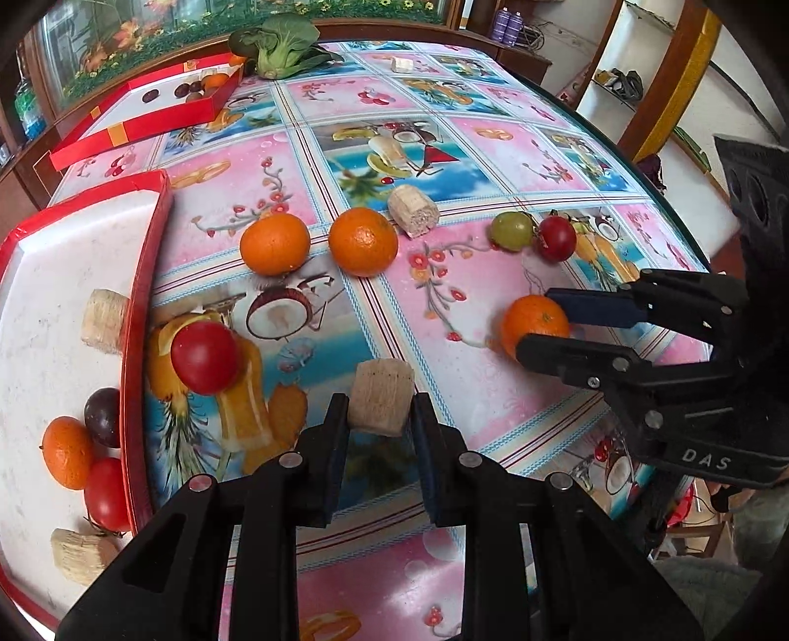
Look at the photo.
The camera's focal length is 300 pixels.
Q1. I'm about to grab the beige cut fruit chunk. How wide is it?
A) 12 millimeters
B) 23 millimeters
C) 76 millimeters
D) 42 millimeters
A1. B

Q2. Pick the nearer of the beige cut fruit chunk and the green fruit.
A) the beige cut fruit chunk
B) the green fruit
A2. A

